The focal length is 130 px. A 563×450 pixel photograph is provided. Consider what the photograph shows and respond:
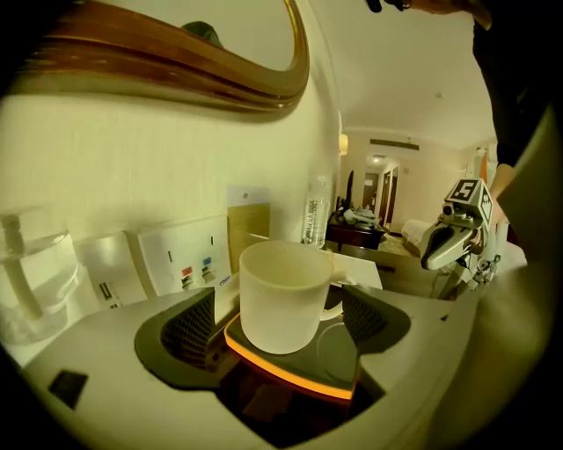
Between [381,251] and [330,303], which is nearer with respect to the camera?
[330,303]

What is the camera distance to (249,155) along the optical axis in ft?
0.54

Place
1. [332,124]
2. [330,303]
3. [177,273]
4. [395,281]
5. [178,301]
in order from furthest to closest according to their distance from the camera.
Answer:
[332,124] > [395,281] > [330,303] > [177,273] > [178,301]

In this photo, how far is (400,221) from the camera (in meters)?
3.31

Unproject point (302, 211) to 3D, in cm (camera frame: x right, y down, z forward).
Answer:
(7.2, -3.8, 39.0)

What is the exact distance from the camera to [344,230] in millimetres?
1096

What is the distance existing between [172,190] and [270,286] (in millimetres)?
107

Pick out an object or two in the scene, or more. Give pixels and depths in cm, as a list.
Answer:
- frosted white cup (282, 295): 8.2 cm

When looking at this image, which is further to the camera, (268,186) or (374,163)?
(374,163)

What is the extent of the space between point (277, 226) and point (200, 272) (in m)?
0.17

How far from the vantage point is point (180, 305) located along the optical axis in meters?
0.06

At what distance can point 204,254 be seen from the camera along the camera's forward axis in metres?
0.12

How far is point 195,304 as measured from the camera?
7.1cm

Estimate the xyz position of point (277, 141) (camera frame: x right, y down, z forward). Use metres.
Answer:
(-0.001, -0.150, 0.220)

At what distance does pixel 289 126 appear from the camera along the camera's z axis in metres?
0.25

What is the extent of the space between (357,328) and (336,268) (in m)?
0.21

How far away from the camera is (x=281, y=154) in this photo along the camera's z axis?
236mm

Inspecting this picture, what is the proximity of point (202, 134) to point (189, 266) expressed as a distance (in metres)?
0.12
